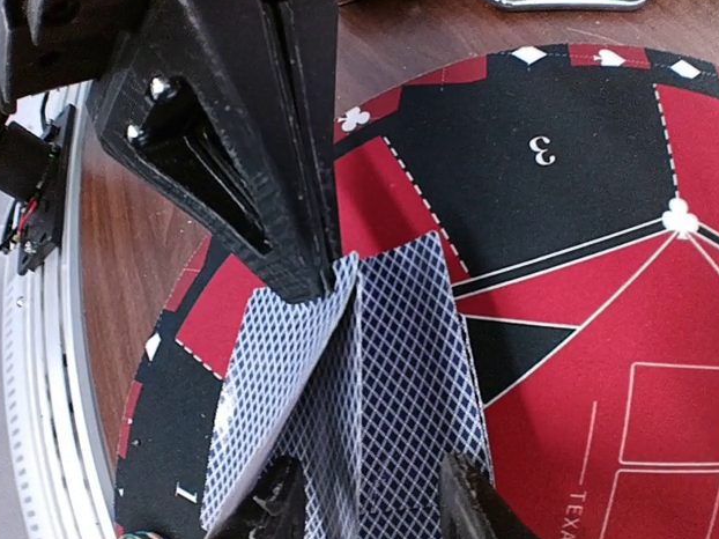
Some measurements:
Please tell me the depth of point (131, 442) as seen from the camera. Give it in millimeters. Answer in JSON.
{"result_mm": 167}
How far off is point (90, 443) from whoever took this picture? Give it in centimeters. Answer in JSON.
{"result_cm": 18.1}
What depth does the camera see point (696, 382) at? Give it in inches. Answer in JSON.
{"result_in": 3.9}
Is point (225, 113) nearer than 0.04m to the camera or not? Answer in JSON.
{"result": false}
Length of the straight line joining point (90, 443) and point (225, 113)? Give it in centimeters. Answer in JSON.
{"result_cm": 22.0}
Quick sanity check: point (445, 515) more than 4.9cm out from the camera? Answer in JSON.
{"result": true}
